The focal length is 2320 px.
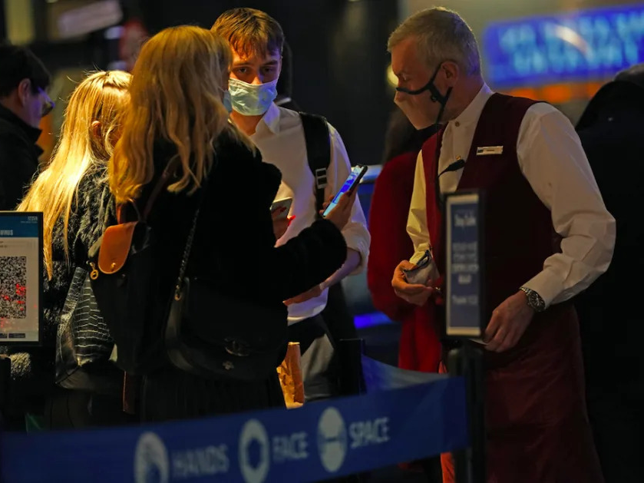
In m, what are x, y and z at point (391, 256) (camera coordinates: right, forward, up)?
(0.25, 8.50, -0.05)

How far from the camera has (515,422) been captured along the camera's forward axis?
6274 millimetres

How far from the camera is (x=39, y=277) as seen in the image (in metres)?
5.96

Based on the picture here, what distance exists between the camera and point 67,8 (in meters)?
13.0

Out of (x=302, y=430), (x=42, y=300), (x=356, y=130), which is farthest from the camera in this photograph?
(x=356, y=130)

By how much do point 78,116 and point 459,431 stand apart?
5.33ft

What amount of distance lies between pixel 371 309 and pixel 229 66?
274 inches

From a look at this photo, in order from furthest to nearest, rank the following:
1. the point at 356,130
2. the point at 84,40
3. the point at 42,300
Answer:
the point at 356,130
the point at 84,40
the point at 42,300

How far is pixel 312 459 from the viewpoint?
15.6 ft

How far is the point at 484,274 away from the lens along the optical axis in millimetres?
4887

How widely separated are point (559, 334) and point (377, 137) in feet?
30.8

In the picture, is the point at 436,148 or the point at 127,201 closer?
the point at 127,201

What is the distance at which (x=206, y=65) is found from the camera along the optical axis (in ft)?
17.2

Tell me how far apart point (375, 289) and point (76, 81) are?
442 centimetres

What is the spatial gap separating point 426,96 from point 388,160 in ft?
8.35

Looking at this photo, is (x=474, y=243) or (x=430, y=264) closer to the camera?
(x=474, y=243)

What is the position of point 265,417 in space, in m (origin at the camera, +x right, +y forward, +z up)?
(-0.11, 4.64, -0.35)

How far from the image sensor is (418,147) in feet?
30.0

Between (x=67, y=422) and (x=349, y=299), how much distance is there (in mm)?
6216

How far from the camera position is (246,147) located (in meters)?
5.21

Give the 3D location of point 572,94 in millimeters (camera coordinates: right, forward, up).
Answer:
(1497, 13837, 875)

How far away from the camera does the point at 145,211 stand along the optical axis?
5246mm

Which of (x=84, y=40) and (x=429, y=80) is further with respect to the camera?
(x=84, y=40)
